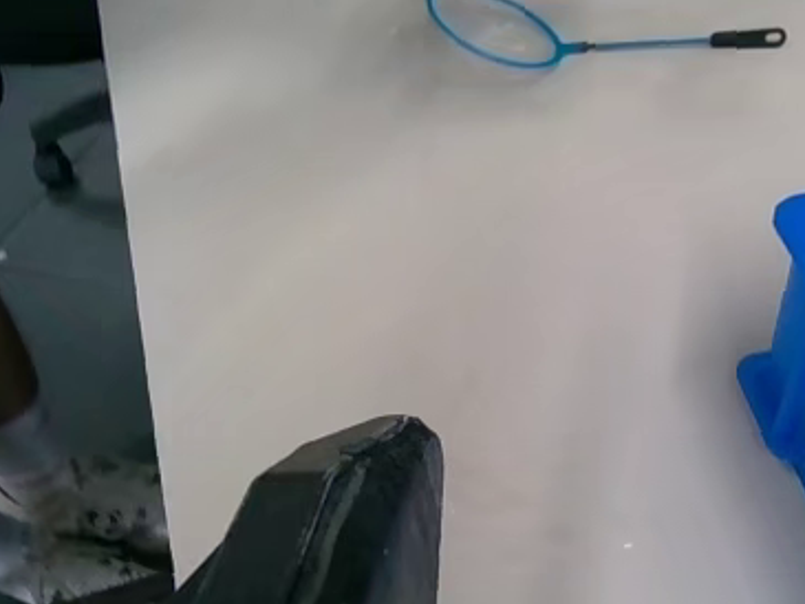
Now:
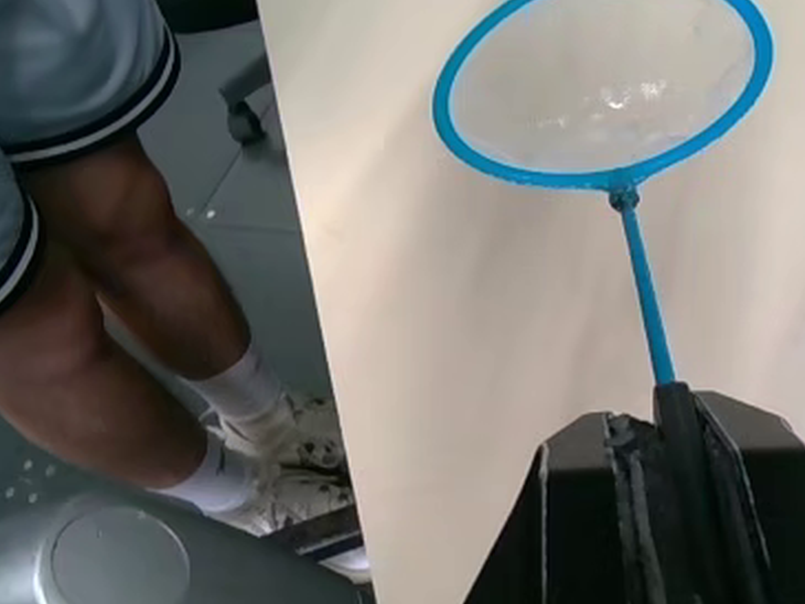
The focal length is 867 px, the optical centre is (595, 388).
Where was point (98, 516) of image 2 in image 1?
out of view
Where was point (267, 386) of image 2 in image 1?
[51, 446]
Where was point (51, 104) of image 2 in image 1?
out of view
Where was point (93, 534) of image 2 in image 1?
out of view
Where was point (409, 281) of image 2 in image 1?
[242, 343]
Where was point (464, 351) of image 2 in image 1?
[294, 418]
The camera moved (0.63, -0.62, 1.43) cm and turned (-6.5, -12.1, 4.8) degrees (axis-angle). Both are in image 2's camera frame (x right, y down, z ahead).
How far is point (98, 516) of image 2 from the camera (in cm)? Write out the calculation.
In image 1: out of view, so can't triangulate
Estimated depth ~ 35.4 cm
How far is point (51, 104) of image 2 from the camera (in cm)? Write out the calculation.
In image 1: out of view, so can't triangulate
Estimated depth ~ 63.2 cm
